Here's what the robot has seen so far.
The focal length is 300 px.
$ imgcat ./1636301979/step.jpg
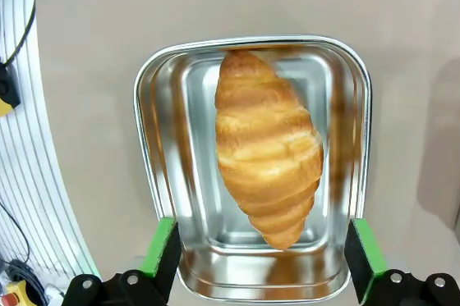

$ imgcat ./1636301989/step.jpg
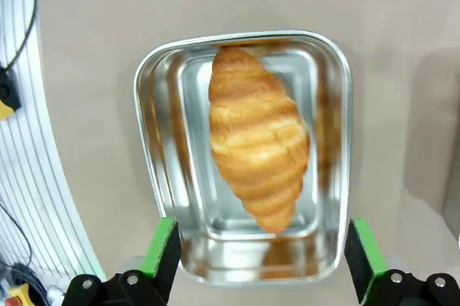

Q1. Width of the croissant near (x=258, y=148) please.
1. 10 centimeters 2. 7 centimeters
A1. 2

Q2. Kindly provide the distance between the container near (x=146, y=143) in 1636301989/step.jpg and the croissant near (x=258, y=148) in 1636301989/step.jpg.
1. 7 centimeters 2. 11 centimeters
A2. 1

